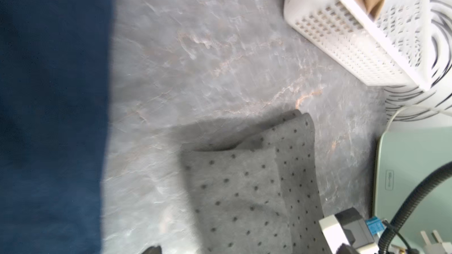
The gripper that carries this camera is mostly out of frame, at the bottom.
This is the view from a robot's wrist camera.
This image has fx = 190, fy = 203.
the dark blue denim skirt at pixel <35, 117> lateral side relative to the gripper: Left
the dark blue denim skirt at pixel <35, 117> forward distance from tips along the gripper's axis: 6.6cm
